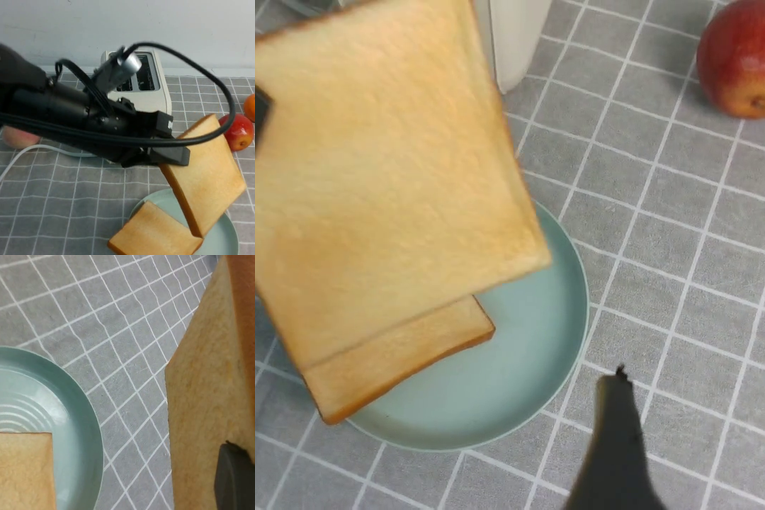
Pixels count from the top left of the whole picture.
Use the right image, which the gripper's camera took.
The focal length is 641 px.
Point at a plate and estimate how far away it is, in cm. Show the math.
Location: (509, 354)
Endpoints: (415, 449), (581, 262)
Size in pixels = √((581 − 415)² + (449 − 262)²) = 250 px
Real size ≈ 15.9 cm
Distance = focal length × real size ÷ size in pixels = 641 × 15.9 ÷ 250 = 40.8 cm
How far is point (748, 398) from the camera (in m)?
0.405
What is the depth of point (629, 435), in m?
0.094
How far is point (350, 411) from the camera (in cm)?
38.8
